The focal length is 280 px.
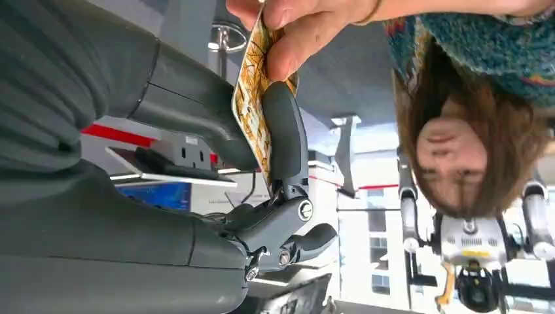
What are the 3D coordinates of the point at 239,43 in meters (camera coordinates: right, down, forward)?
(-0.261, -0.779, 1.902)

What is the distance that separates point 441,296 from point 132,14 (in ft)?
7.64

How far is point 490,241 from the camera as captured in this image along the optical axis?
1344 millimetres

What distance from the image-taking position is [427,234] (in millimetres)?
1576

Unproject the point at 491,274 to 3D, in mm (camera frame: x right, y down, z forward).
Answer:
(1097, 595, 1442)

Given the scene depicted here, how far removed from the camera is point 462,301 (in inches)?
58.62

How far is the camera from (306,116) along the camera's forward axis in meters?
3.37

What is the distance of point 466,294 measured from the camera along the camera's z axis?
4.858 feet

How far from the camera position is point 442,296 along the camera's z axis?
1.46 metres

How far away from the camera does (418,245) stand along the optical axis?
1.56 m

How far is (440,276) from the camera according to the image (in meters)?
1.50
